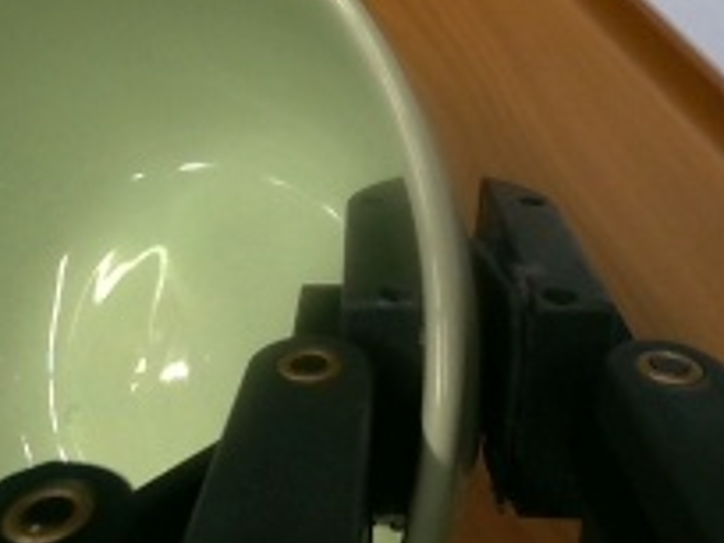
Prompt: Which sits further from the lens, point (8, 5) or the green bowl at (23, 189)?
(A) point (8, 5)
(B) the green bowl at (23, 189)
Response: (B)

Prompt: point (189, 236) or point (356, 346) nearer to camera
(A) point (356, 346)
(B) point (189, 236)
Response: (A)

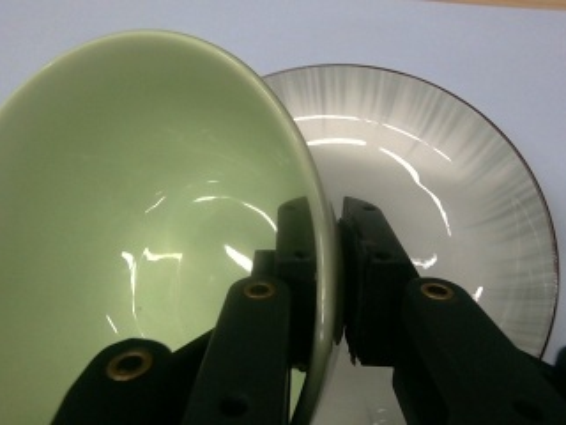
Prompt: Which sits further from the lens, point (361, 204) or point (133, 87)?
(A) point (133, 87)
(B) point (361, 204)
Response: (A)

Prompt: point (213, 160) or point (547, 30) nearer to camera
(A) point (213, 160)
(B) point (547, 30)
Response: (A)

